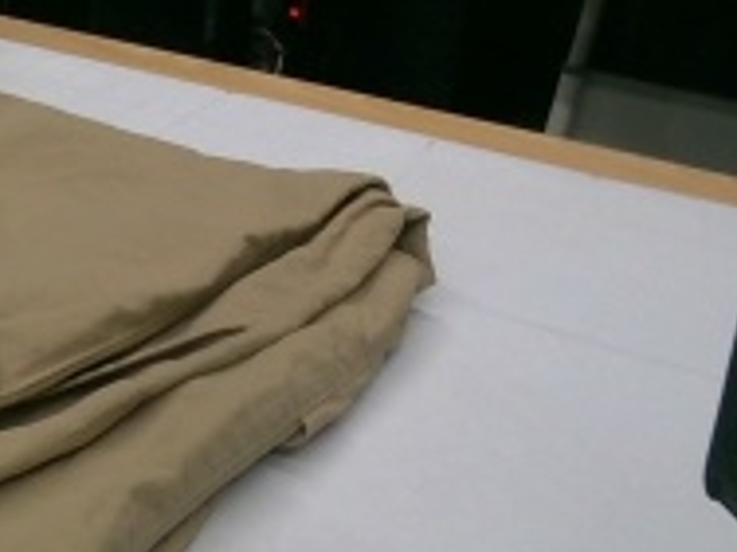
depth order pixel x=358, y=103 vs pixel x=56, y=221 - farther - pixel x=358, y=103
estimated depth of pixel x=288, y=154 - 41.0 cm
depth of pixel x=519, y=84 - 166.7 cm
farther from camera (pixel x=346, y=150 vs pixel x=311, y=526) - pixel x=346, y=150
